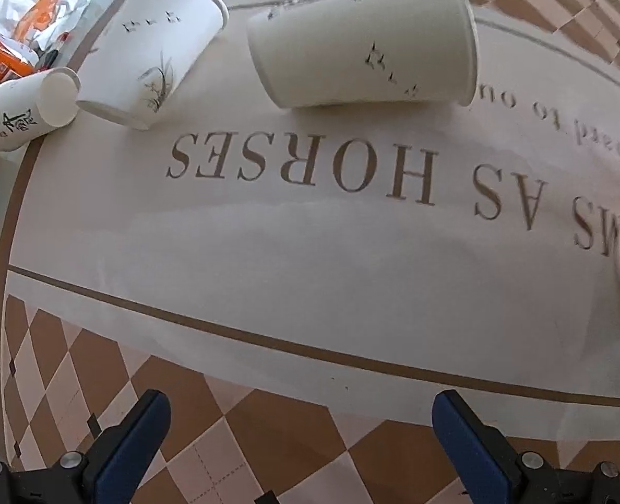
### camera to the white paper cup at (364, 59) distance pls
Roughly 11.0 cm.

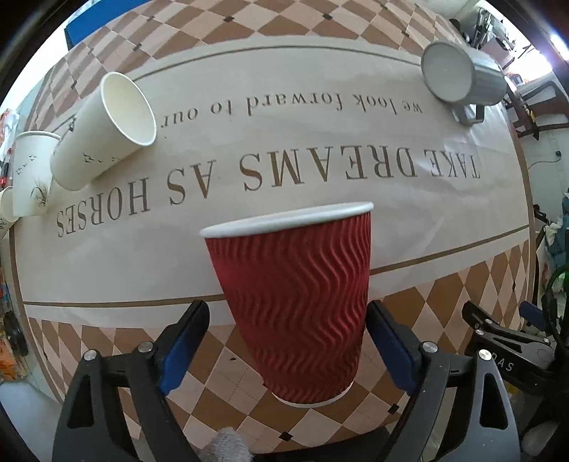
### camera to the red ribbed paper cup at (294, 301) distance pls
Roughly 8.0 cm.

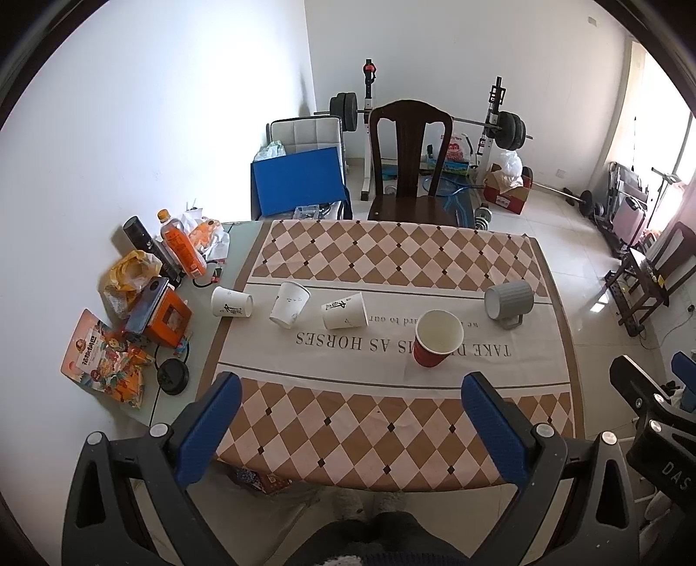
### camera to the dark wooden chair at (409, 174) distance pls
Roughly 131.7 cm.

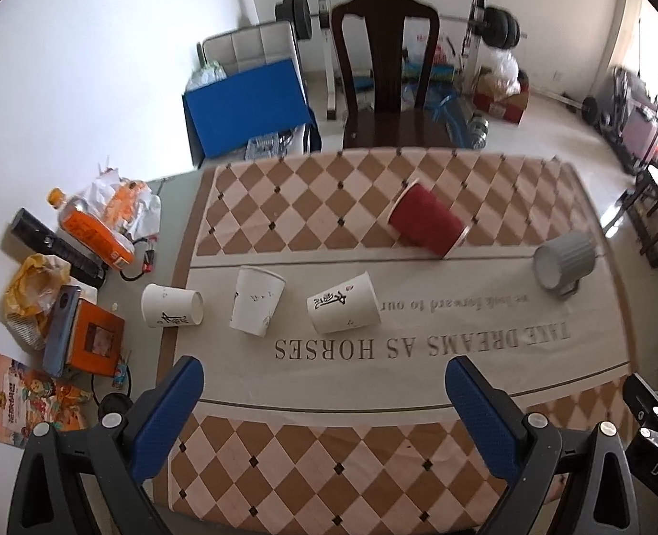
### camera to the tablecloth at (416, 473) distance pls
Roughly 32.0 cm.

